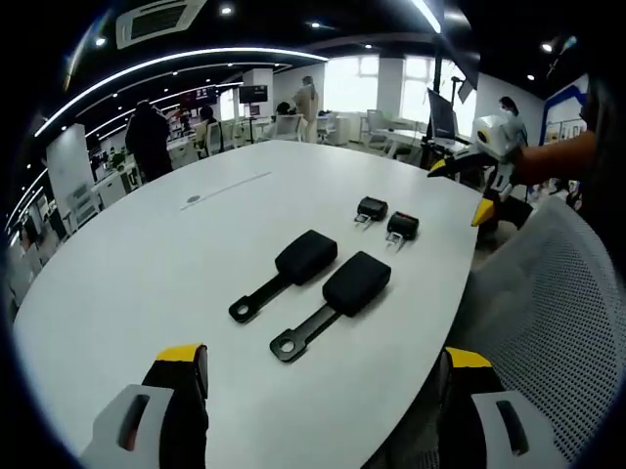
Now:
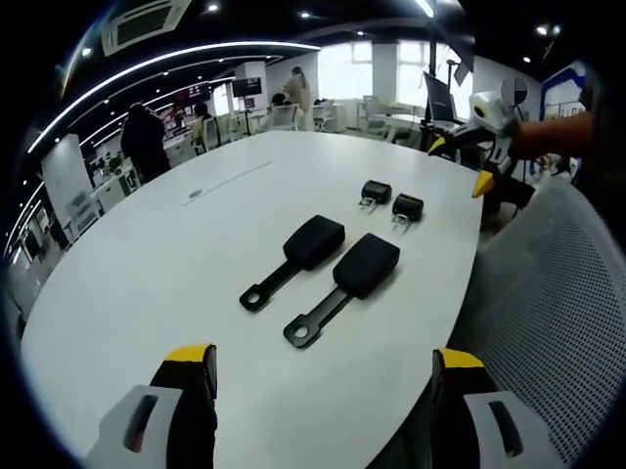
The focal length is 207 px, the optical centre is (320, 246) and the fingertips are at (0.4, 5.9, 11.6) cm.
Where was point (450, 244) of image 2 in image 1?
[443, 264]
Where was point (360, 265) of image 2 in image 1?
[351, 282]
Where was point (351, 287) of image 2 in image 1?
[340, 305]
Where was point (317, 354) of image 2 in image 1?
[302, 368]
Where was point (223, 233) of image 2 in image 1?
[218, 241]
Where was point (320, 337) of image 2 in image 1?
[306, 352]
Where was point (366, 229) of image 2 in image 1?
[359, 246]
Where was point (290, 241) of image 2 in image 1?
[281, 255]
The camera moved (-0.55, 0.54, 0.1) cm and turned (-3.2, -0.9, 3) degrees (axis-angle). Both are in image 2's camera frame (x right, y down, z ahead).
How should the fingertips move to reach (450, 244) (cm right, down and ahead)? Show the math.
Match in image 1: (443, 264)
Lens distortion: too large to triangulate
Estimated depth ≈ 27.4 cm
Right of the camera ≈ 20.0 cm
Down from the camera ≈ -0.3 cm
From the fingertips = (right, down, depth) - fingertips = (20.0, -0.3, 27.4) - (0.4, 5.9, 11.6) = (19.6, -6.2, 15.8) cm
Between the fingers? no
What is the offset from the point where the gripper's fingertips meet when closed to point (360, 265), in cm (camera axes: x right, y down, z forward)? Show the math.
Match in image 1: (351, 282)
Lens distortion: small
Without the rotation = (351, 282) rotated by (3.2, 0.9, -3) degrees = (356, 269)
Shift in x = 356 - 360 = -4 px, too small to triangulate
Estimated depth ≈ 22.1 cm
Right of the camera = (x - centre x) * depth / focal length = (360 - 320) * 22.1 / 207 = 4.3 cm
Down from the camera = (y - centre y) * depth / focal length = (265 - 246) * 22.1 / 207 = 2.0 cm
From the fingertips = (right, down, depth) - fingertips = (4.3, 2.0, 22.1) - (0.4, 5.9, 11.6) = (3.9, -3.9, 10.5) cm
Between the fingers? no
